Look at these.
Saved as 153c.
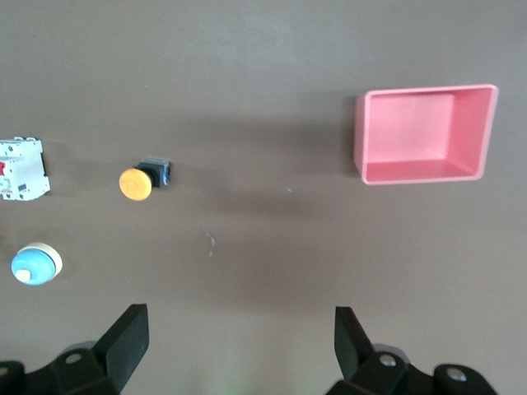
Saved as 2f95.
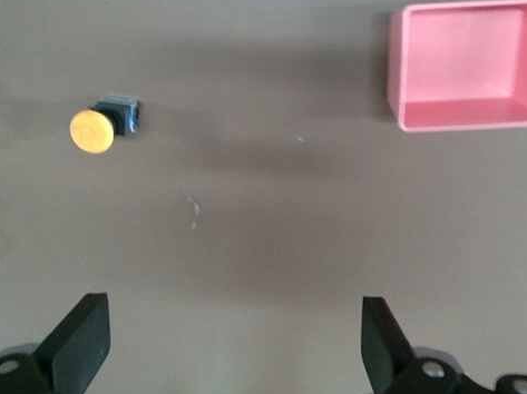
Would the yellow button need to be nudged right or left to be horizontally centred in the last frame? right
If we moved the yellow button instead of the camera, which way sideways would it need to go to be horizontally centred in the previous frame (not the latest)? right
